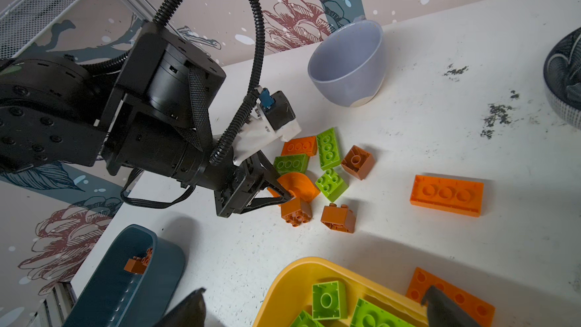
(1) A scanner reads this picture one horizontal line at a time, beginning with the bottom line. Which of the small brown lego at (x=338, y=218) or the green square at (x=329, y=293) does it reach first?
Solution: the green square
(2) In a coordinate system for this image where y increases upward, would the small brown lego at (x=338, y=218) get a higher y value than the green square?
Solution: yes
